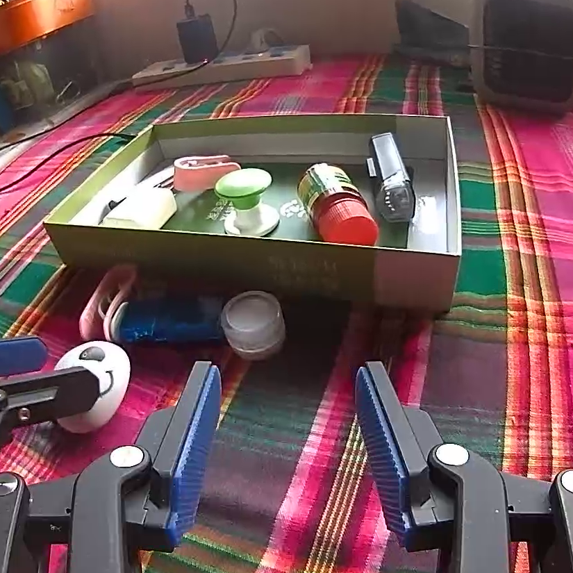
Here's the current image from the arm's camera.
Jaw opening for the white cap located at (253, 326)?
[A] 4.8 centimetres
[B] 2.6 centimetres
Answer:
[B] 2.6 centimetres
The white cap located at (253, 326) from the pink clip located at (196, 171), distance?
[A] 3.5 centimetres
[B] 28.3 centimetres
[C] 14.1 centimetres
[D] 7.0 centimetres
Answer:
[C] 14.1 centimetres
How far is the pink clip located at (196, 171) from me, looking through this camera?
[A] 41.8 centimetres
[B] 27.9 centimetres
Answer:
[B] 27.9 centimetres
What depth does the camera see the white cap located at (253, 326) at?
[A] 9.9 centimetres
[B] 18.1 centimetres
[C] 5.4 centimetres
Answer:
[B] 18.1 centimetres
